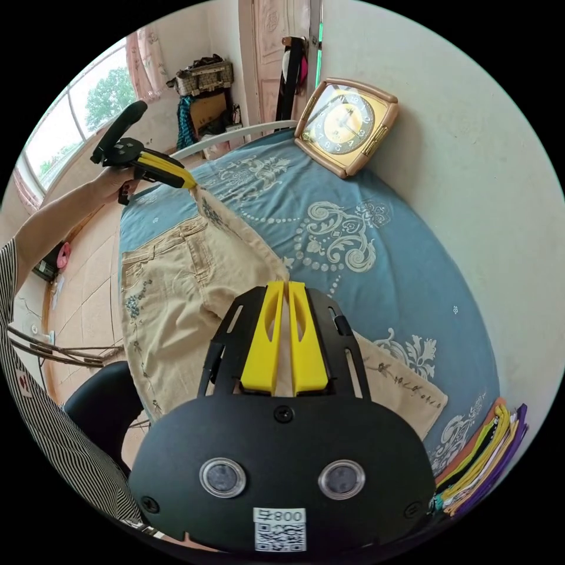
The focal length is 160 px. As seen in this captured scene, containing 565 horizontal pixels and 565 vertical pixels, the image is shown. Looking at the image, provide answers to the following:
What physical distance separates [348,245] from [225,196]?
43.4cm

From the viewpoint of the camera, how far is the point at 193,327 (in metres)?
0.333

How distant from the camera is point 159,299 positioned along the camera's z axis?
0.353 meters

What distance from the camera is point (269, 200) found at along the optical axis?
0.487 meters

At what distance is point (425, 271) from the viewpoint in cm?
38.7

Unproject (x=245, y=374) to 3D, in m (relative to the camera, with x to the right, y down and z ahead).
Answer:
(-0.017, 0.035, 0.061)

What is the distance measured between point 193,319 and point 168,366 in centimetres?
13.6

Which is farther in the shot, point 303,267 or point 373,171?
point 373,171

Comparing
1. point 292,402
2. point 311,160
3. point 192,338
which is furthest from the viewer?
point 311,160

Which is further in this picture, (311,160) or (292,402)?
(311,160)

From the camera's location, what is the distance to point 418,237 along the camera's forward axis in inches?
16.83

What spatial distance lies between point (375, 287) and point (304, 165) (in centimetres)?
53.8

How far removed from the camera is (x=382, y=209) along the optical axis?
1.534ft

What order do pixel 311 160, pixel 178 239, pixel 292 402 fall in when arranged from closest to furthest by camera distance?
1. pixel 292 402
2. pixel 178 239
3. pixel 311 160

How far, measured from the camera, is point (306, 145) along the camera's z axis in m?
0.573

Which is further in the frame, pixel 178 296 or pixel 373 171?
pixel 373 171

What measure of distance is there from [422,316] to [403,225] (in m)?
0.299

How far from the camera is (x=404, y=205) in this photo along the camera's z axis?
1.563ft

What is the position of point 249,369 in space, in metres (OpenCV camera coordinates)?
(-0.015, 0.034, 0.063)

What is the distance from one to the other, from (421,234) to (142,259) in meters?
0.904

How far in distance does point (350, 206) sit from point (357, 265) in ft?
0.715

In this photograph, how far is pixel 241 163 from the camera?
0.572m

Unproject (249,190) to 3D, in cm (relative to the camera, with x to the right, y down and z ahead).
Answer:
(-12.6, -33.5, 50.5)
